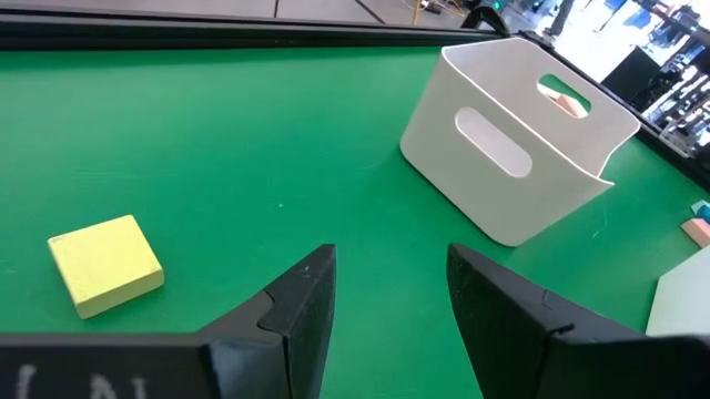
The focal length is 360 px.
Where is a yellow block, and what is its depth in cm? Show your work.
Location: (105, 264)
Edges: (91, 226), (124, 302)
Size in pixels = √((124 - 91)² + (302 - 226)²) = 83 px
Physical size ≈ 3.3 cm
Distance from the camera = focal length × physical size / size in pixels = 360 × 3.3 / 83 = 14.3 cm
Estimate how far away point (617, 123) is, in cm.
32.8
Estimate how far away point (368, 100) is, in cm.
33.0
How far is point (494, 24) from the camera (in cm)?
61.2
